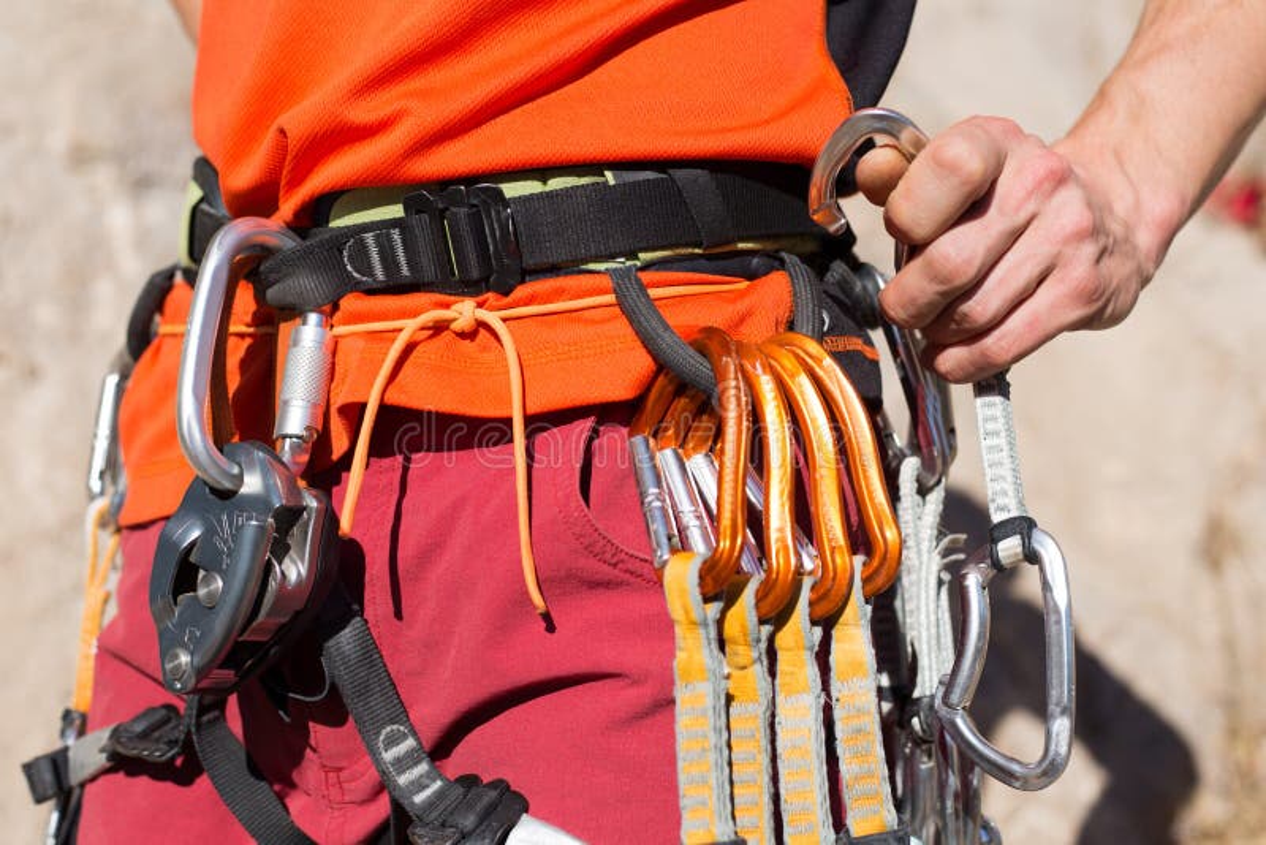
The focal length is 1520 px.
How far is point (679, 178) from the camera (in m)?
0.59
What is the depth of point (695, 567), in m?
0.53
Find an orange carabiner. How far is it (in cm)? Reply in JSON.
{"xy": [818, 485], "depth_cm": 56.3}
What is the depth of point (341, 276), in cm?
58.5
